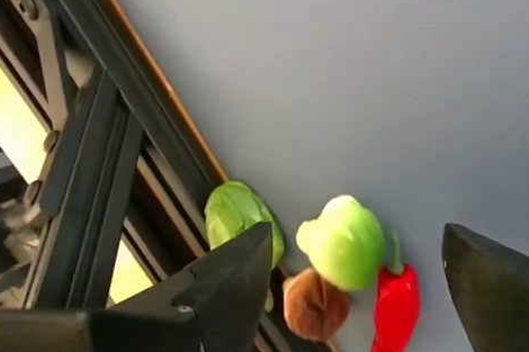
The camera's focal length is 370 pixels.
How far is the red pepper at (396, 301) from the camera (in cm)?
16.3
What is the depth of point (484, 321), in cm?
8.0
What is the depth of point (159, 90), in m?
0.175
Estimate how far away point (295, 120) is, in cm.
14.9
